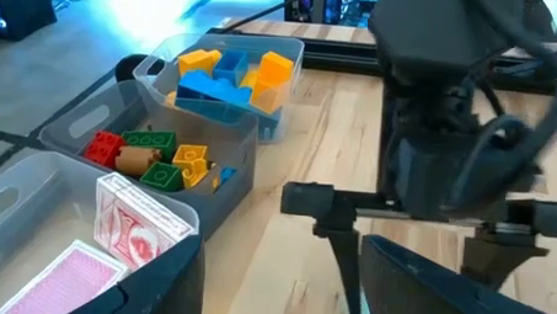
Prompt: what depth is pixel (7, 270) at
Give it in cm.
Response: 34.2

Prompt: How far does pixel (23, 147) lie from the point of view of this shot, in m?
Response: 1.981

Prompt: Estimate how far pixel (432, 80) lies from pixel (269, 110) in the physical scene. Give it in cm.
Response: 27.8

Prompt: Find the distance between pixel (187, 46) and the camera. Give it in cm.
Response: 58.4

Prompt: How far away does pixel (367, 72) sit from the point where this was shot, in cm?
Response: 63.7

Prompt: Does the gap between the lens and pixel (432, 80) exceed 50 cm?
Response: no

